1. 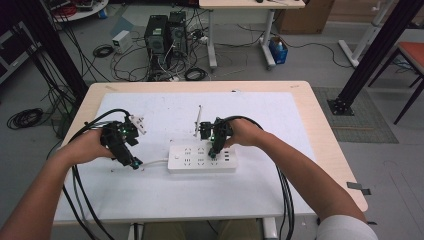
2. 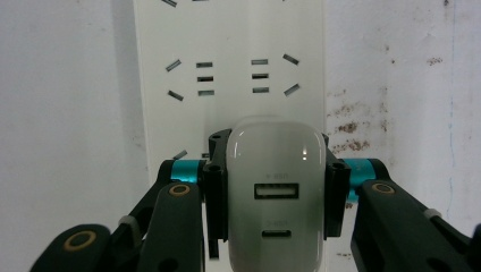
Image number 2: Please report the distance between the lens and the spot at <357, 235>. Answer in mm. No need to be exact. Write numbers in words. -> seventy-two millimetres
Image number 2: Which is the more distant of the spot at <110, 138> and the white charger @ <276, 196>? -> the spot at <110, 138>
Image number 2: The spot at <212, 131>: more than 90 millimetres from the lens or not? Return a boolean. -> true
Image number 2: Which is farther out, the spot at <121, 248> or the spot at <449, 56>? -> the spot at <449, 56>
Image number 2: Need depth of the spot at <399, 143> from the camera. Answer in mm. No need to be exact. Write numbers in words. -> one hundred forty-four millimetres
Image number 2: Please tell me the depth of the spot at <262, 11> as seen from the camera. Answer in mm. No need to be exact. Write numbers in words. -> one hundred ten millimetres
